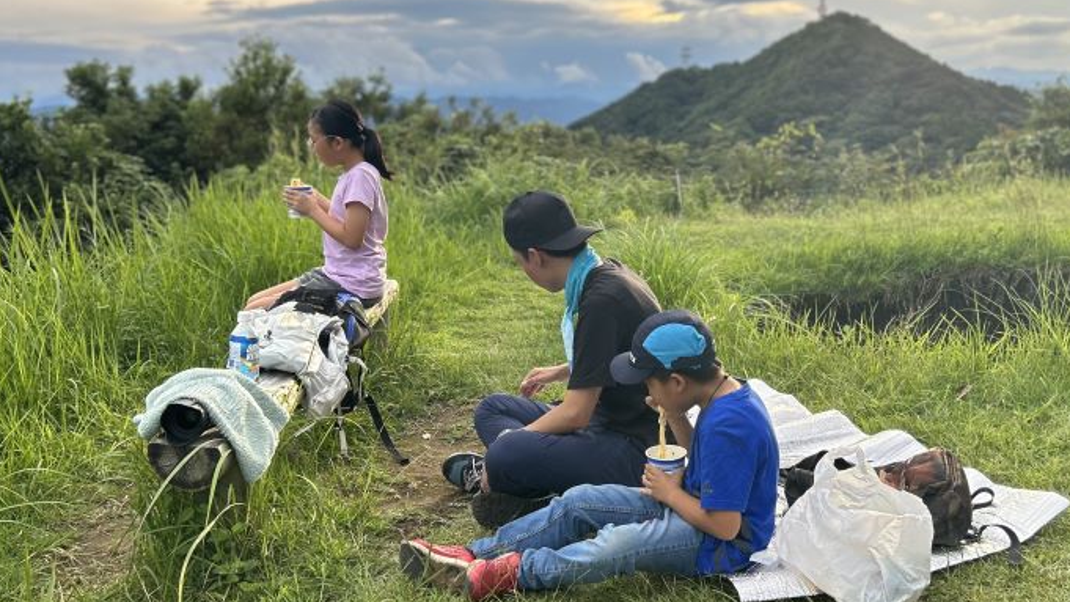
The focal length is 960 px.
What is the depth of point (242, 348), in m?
3.795
